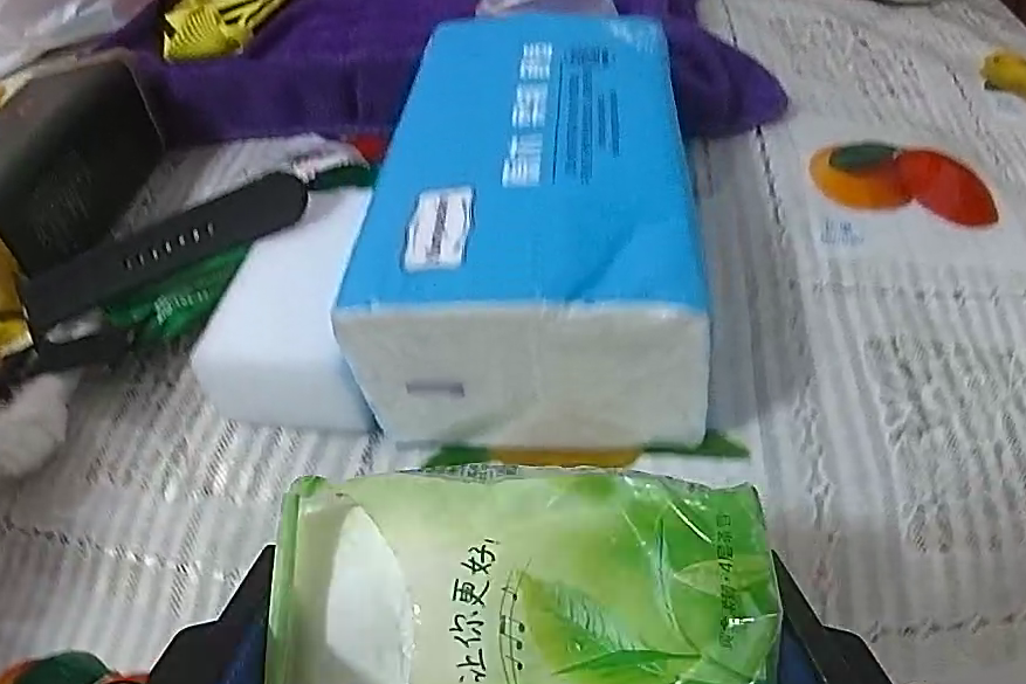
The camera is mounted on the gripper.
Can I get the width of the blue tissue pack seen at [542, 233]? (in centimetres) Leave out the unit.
8.4
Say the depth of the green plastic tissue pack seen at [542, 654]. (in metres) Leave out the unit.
0.091
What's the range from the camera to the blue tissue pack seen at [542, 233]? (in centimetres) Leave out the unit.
16.7
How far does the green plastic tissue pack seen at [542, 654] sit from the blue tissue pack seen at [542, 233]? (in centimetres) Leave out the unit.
10.3
